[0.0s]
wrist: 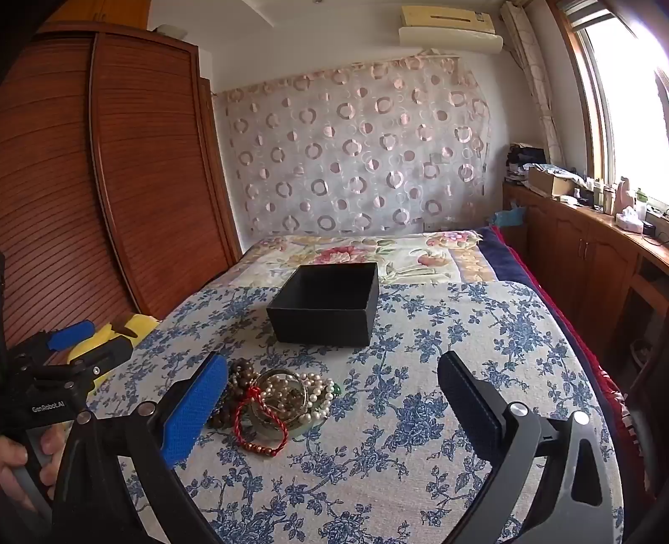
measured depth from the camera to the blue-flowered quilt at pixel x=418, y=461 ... 16.3 centimetres
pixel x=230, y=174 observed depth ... 219.7 centimetres
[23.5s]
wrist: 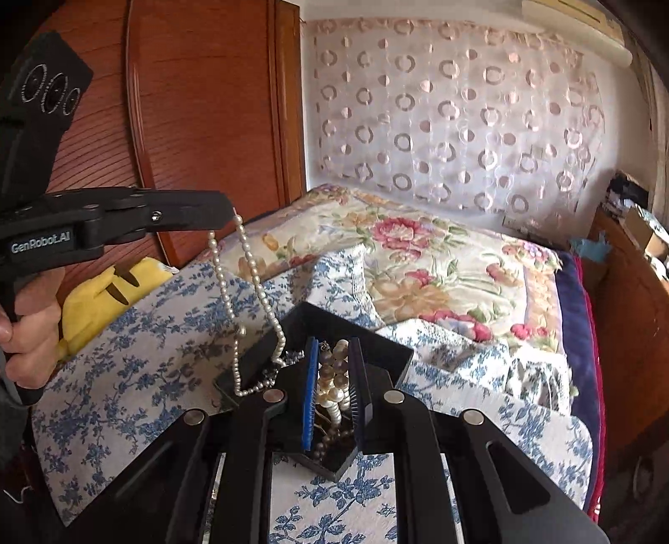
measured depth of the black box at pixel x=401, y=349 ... 21.4 centimetres
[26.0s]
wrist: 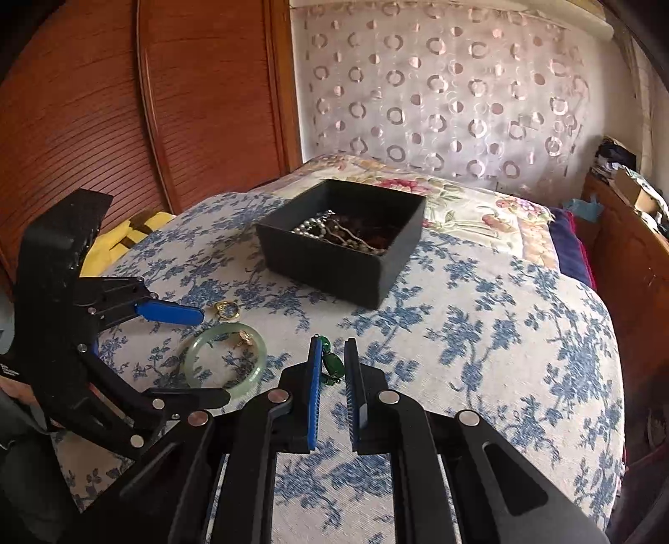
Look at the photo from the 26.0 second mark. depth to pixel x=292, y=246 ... 22.0 centimetres
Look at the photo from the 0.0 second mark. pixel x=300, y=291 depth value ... 40.5 centimetres
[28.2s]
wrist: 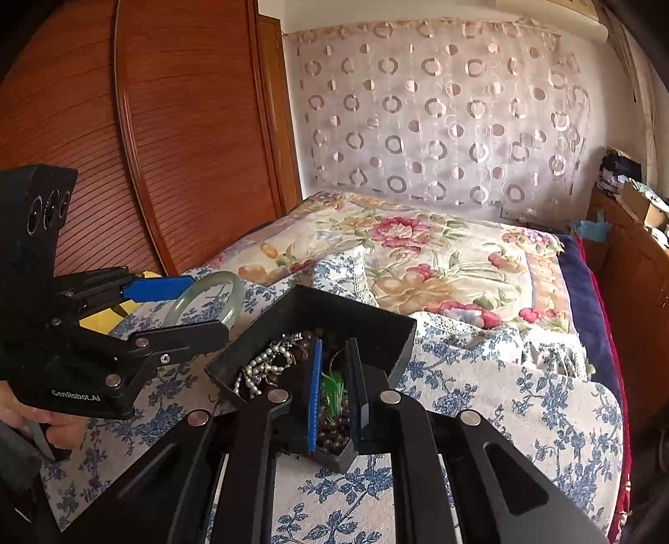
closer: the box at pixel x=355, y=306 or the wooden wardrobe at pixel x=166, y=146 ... the box
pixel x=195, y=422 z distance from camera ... 6.0 centimetres
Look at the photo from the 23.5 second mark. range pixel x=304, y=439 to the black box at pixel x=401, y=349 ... 16.5 centimetres
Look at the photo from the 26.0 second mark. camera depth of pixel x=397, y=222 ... 28.5 centimetres
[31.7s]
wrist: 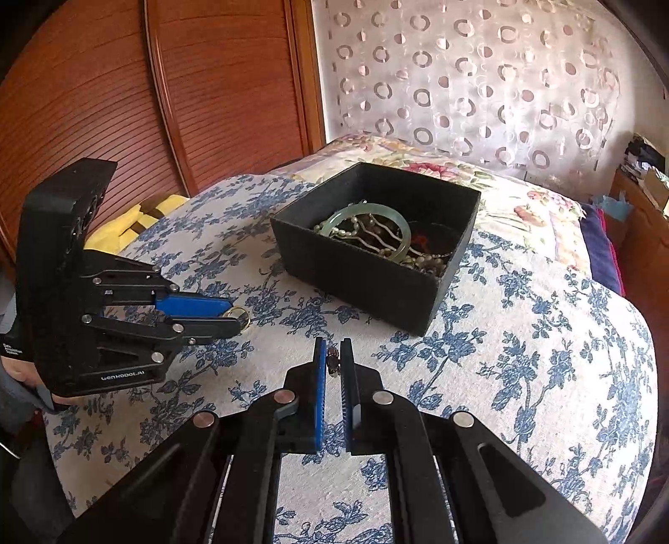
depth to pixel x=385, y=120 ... 182.0 centimetres
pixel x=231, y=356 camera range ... 16.6 centimetres
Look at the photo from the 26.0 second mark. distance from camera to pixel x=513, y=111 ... 123.7 centimetres
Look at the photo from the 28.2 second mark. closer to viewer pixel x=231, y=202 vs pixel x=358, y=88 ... pixel x=231, y=202
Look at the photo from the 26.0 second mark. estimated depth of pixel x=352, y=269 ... 19.7 centimetres
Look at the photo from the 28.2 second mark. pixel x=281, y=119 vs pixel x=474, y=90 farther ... pixel x=281, y=119
